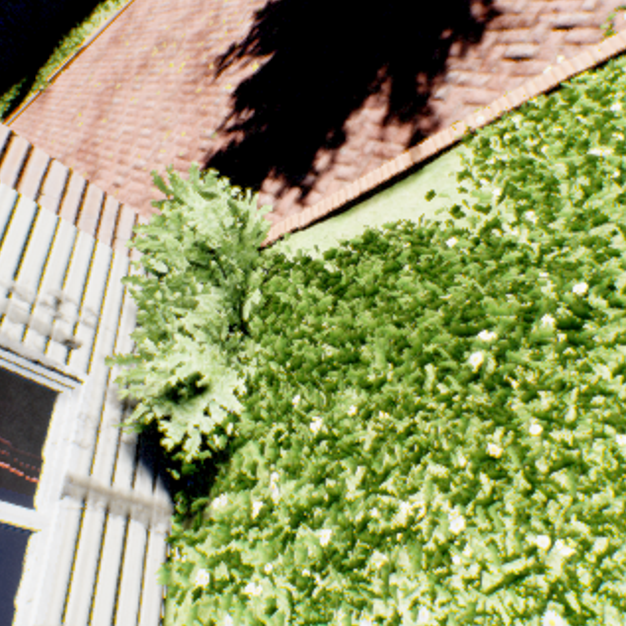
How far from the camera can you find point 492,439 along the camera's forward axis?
3252 millimetres

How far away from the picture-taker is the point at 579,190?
4092mm

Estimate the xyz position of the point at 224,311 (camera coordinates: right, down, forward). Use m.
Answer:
(-0.67, -0.03, 4.69)

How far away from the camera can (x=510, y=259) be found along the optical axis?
3989 millimetres

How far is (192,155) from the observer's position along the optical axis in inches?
306

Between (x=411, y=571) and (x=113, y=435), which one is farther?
(x=113, y=435)

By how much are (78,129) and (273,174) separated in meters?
6.76

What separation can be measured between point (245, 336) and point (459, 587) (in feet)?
7.87

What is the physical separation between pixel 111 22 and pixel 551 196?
42.2 ft

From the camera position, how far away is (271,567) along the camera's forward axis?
11.8 ft

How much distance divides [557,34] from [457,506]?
3851mm

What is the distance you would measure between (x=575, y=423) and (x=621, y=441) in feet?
0.70

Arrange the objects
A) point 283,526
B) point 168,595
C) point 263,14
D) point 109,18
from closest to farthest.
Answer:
point 283,526, point 168,595, point 263,14, point 109,18

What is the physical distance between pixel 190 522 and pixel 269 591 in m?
0.98

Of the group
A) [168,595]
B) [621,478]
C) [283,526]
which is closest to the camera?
[621,478]

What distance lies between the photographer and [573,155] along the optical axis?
425cm

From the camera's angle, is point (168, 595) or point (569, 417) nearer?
point (569, 417)

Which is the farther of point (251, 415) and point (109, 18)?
point (109, 18)

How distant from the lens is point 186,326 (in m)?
4.52

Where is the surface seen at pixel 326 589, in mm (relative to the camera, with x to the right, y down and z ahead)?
(63, 1369, 3306)

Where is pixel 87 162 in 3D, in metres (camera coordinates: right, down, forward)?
(-3.71, -2.50, 10.11)

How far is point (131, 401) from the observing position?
179 inches

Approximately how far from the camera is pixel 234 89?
7.92 m
